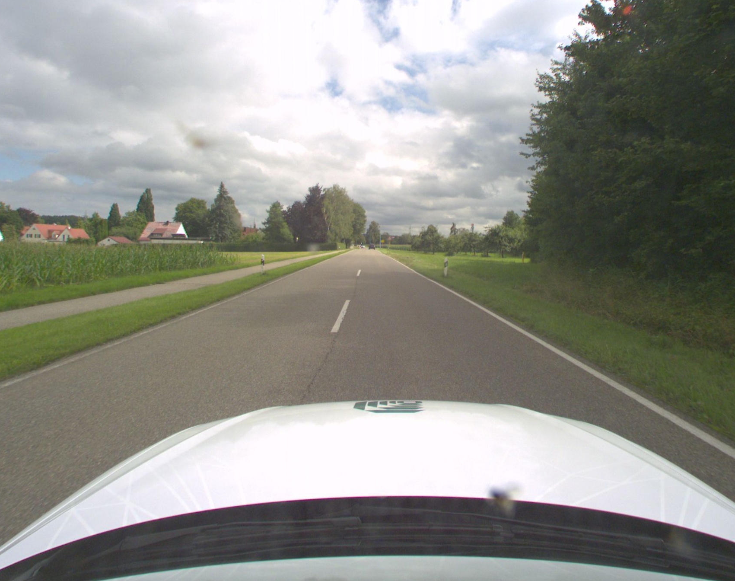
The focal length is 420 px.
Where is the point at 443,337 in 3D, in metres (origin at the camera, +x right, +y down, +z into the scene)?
(1.22, 0.72, 6.80)

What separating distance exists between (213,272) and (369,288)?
14.9 meters

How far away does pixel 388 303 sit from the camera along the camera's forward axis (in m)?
10.5

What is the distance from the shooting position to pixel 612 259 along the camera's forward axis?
45.4ft

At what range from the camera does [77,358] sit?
6.05 m

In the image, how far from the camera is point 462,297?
38.0 ft

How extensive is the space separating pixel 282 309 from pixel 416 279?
340 inches

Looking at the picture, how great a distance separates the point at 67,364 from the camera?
5.74 m

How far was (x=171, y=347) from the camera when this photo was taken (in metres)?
6.70

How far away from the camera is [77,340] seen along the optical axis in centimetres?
690

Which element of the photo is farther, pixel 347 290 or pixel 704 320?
pixel 347 290

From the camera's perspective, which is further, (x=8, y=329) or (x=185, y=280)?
(x=185, y=280)

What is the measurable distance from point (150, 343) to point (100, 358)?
800mm

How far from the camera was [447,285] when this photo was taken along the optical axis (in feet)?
49.7

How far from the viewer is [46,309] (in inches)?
473

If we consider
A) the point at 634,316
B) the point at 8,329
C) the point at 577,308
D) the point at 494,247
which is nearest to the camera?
the point at 634,316

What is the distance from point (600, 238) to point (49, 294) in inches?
715

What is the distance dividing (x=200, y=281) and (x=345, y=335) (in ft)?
48.6

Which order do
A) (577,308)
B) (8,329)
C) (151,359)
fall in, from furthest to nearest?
1. (577,308)
2. (8,329)
3. (151,359)

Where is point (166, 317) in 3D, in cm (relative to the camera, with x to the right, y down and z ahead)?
(-411, 50, 888)

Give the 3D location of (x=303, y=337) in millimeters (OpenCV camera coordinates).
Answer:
(-1046, 737, 7053)

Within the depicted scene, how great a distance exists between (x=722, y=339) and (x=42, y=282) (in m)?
19.0

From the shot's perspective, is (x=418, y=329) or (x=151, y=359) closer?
(x=151, y=359)
